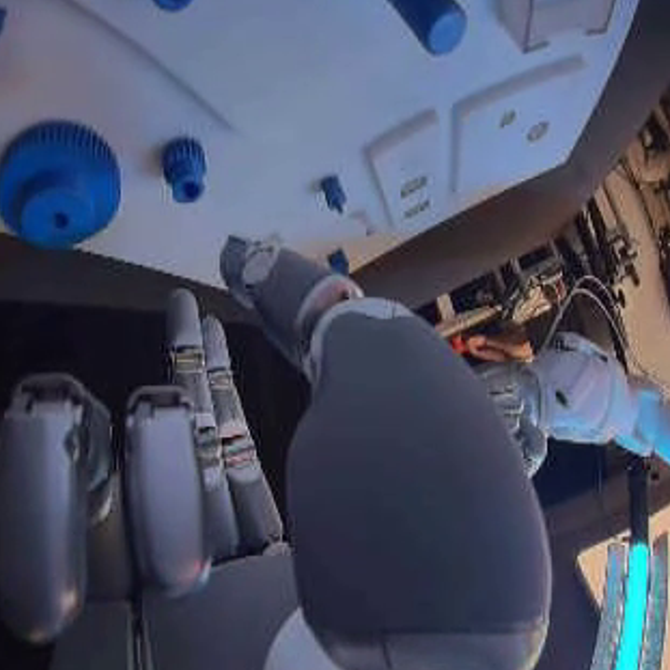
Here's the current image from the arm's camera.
### the depth at the small blue knurled peg at x=184, y=164? Give it in centimetres.
roughly 11.3cm

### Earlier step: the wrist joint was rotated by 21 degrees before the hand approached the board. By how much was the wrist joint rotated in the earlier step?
The wrist joint was rotated by 21 degrees.

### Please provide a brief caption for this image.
Robotic hand beside blue toothed parts

### Tell which is farther away: pixel x=507, y=287 or pixel x=100, y=136.
pixel x=507, y=287

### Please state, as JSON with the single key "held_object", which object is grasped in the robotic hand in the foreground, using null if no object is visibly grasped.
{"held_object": null}

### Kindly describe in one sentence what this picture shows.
A grey robotic hand is seen up close near a pale board bearing several blue parts, with a second robotic hand and assorted clutter to the right.

### How distant is the small blue knurled peg at x=184, y=164 from the round blue toothed gear at x=57, y=184? Give it in centimetres.
roughly 5.6cm

